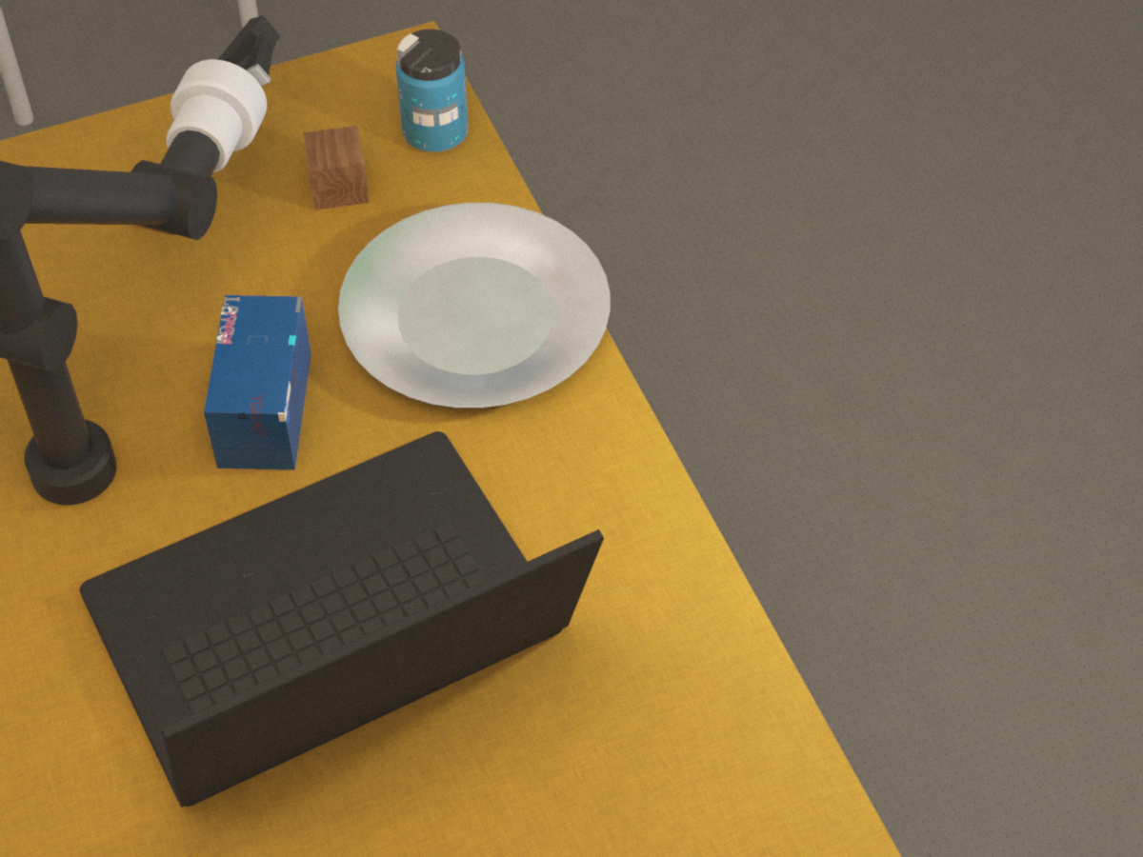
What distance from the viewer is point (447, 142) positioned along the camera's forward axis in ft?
6.480

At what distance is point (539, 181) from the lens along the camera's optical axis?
3034 mm

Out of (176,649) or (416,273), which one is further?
(416,273)

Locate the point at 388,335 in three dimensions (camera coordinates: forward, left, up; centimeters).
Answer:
(183.4, 16.9, 8.5)

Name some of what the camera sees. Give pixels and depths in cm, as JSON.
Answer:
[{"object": "block", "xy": [336, 168], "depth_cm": 190.3}, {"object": "jar", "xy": [431, 90], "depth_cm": 191.7}]

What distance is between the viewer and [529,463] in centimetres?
175.5

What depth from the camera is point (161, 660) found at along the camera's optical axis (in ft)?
5.316

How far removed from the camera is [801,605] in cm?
257.0

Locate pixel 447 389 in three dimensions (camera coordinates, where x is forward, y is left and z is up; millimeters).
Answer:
(1788, 111, 35)

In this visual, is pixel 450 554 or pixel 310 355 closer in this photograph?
pixel 450 554

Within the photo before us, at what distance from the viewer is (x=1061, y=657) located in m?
2.521

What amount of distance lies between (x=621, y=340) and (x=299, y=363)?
3.688 ft

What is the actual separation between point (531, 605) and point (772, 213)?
157.5 centimetres

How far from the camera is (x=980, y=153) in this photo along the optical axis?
10.061 ft

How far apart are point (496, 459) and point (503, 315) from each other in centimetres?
16.4

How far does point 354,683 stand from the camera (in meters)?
1.469

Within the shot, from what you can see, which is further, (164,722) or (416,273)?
(416,273)

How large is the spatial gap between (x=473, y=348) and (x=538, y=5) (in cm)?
157.7
